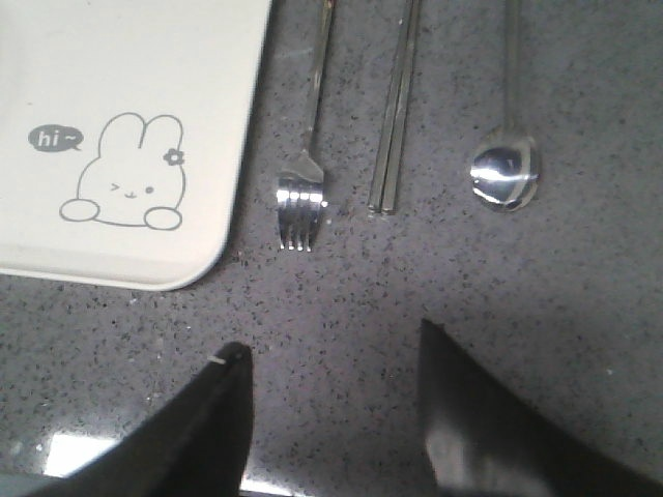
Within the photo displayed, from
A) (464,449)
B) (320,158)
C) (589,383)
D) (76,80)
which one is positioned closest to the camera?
(464,449)

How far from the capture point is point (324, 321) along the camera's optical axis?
0.849 ft

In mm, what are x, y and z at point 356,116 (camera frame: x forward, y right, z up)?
(299, 17, 70)

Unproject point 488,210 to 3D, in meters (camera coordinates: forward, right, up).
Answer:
(0.276, 0.086, 0.014)

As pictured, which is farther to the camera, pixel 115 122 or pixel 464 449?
pixel 115 122

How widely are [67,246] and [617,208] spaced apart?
294 mm

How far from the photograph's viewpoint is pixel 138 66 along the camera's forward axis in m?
0.313

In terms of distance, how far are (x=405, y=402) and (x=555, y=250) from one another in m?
0.111

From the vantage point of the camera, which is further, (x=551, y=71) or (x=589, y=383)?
(x=551, y=71)

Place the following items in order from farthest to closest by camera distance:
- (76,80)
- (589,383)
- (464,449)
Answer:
(76,80)
(589,383)
(464,449)

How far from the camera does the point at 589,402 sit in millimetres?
243

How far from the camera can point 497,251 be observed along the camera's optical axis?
0.269m

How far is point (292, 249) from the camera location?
27.2 cm

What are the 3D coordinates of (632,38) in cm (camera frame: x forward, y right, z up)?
(31.1, 18.4, 12.0)

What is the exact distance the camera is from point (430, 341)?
0.363 ft

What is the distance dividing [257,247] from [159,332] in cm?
6.5

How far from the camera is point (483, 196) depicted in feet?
0.914

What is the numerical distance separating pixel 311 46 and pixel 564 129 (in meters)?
0.157

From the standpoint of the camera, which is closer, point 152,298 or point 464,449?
point 464,449

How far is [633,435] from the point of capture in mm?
237

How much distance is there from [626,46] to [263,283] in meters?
0.258

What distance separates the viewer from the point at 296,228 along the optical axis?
275 millimetres

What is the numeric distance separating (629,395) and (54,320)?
11.21 inches
